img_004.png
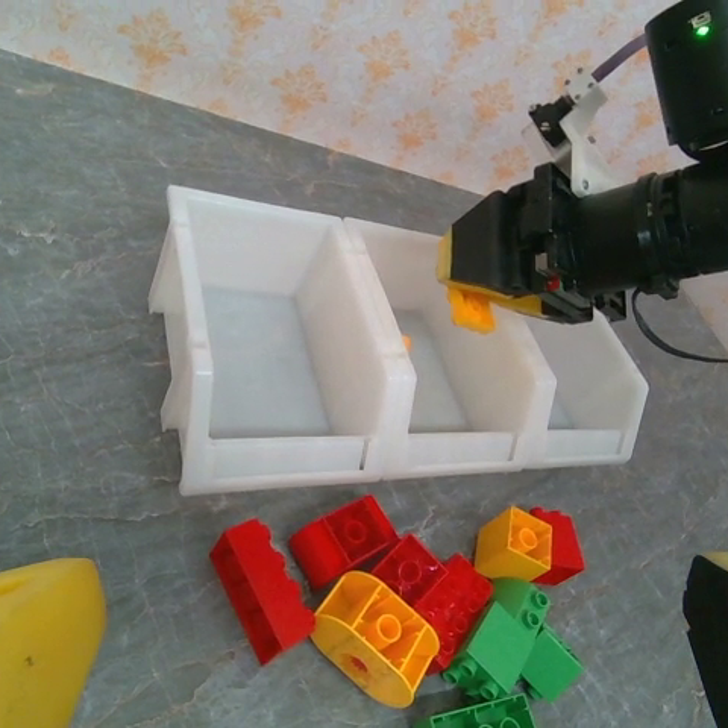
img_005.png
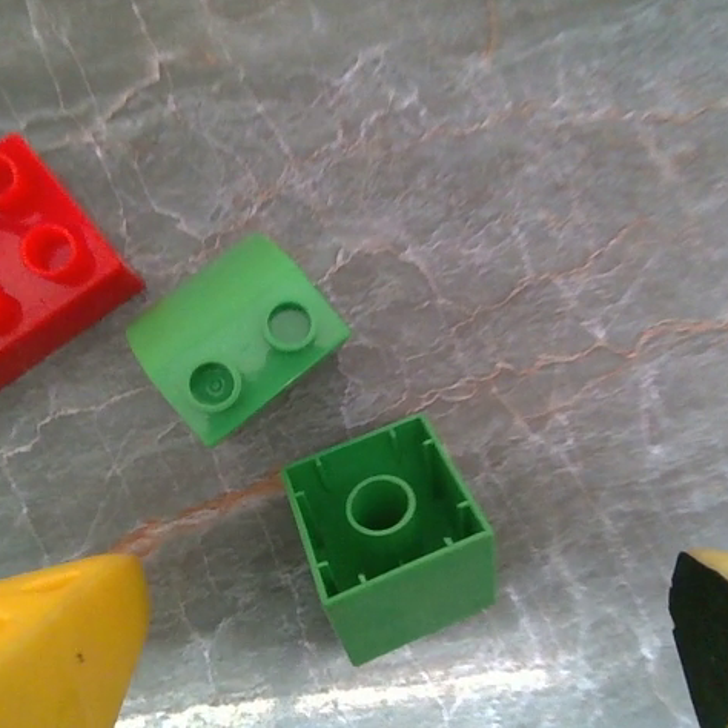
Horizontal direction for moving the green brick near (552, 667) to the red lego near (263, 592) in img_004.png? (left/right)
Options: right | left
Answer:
left
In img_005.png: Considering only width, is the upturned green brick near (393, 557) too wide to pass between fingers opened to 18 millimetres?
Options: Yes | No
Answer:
Yes
